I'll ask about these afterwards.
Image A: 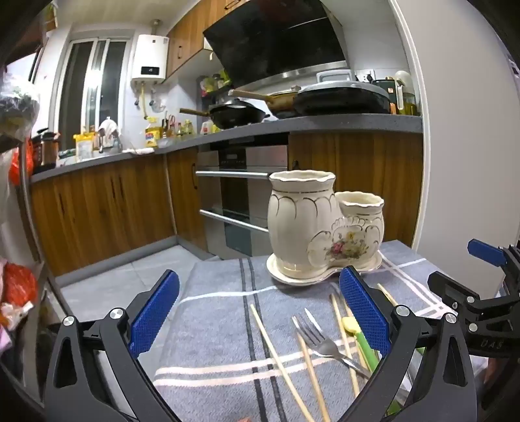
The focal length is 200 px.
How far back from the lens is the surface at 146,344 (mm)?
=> 62 mm
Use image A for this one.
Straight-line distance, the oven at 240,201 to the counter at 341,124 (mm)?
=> 541 mm
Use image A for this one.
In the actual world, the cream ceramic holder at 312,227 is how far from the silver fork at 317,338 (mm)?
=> 127 mm
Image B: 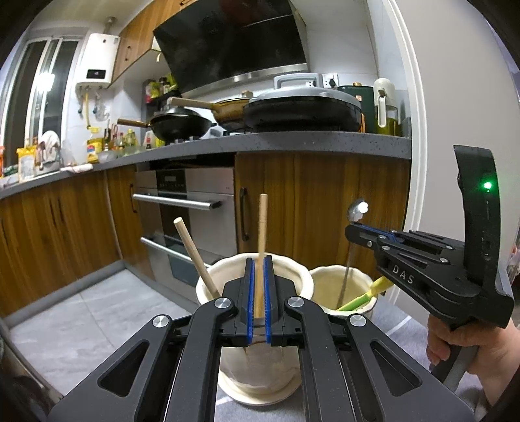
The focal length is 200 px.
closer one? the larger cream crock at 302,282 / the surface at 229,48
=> the larger cream crock at 302,282
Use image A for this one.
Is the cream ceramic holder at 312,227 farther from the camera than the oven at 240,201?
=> no
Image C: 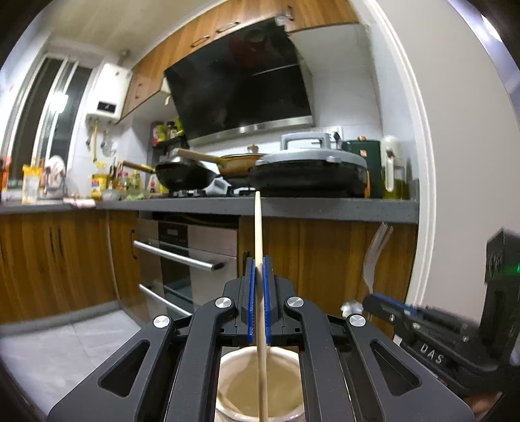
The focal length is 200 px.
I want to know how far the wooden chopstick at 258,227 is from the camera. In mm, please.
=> 161 mm
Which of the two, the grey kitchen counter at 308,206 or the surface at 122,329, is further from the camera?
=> the surface at 122,329
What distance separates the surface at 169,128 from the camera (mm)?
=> 1359 mm
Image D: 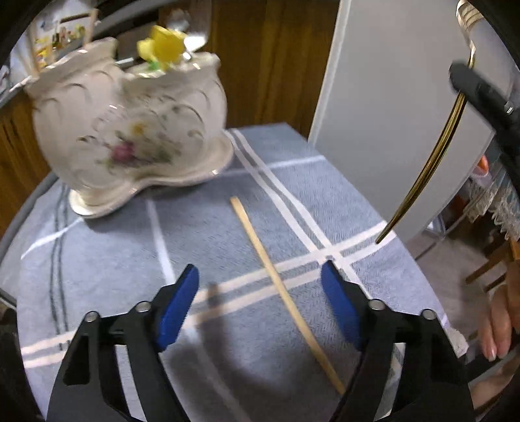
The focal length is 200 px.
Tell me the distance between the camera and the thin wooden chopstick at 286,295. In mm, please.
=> 136 mm
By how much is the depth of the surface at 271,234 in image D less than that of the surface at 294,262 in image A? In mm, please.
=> 81 mm
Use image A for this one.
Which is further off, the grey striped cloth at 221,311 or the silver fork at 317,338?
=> the grey striped cloth
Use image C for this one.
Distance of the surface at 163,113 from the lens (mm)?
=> 1350 mm
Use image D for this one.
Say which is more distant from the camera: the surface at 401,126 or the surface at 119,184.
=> the surface at 401,126
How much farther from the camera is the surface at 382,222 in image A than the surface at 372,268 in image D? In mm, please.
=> 92 mm
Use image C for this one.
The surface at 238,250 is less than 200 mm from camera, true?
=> no
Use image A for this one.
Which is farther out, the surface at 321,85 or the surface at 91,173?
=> the surface at 91,173
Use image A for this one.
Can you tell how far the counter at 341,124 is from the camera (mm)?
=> 483 mm
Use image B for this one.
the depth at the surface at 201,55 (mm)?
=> 883 mm
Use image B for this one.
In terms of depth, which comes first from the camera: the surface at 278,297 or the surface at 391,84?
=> the surface at 278,297
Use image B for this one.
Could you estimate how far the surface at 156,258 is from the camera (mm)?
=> 895 mm
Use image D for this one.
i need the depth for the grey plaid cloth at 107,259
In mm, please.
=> 134 mm
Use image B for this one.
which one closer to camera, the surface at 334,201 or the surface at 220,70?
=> the surface at 334,201
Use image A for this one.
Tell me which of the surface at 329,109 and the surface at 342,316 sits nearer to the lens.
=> the surface at 342,316
